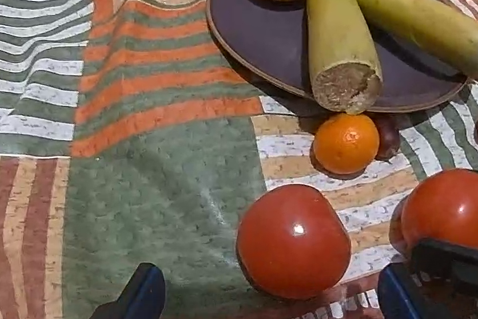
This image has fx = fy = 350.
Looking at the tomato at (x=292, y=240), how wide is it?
0.042 m.
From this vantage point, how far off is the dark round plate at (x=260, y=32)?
0.213 m.
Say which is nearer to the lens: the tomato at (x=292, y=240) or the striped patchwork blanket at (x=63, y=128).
The tomato.
